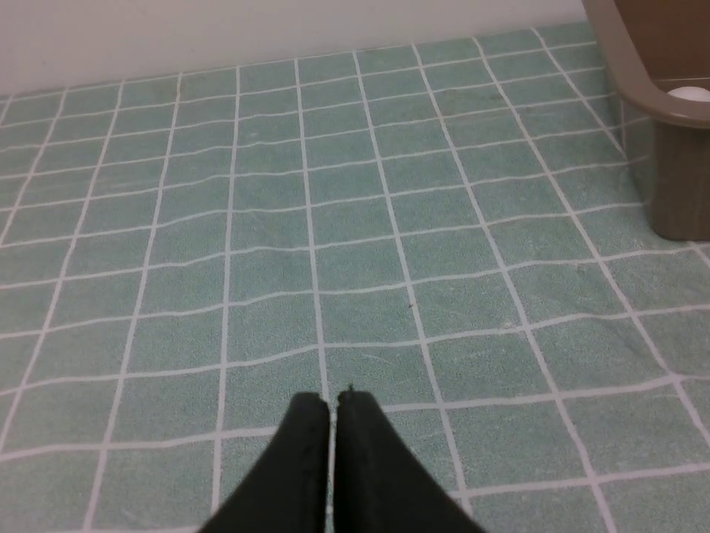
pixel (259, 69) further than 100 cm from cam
no
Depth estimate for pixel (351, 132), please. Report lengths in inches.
Approximately 18.2 in.
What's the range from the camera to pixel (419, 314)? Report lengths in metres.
Looks like 0.324 m.
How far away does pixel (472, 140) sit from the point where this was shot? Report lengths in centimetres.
The camera is 44.8 cm from pixel (472, 140).
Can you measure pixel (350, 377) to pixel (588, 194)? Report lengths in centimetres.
Somewhere around 19.3 cm.
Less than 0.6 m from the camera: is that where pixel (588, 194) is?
yes
